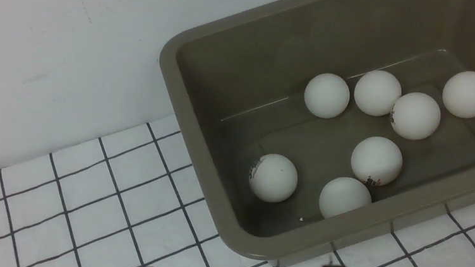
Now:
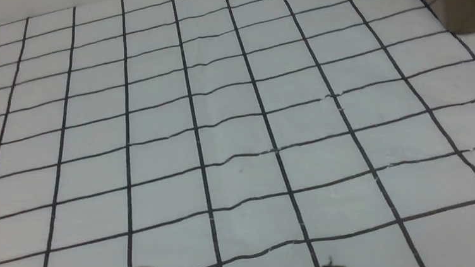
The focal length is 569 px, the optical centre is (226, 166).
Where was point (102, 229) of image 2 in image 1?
out of view
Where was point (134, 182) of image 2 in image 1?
out of view
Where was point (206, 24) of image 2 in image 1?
[44, 240]
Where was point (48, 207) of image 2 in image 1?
out of view
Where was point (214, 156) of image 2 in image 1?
out of view
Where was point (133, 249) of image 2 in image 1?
out of view
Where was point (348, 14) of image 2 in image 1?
[181, 229]
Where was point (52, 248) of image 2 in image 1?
out of view
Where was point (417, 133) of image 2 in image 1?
out of view
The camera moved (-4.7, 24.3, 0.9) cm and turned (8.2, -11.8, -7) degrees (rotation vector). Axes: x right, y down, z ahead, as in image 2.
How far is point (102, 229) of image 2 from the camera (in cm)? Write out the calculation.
In image 1: out of view, so can't triangulate
Depth by eye ≈ 33.3 cm
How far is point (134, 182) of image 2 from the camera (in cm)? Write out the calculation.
In image 1: out of view, so can't triangulate
Depth by eye ≈ 35.7 cm
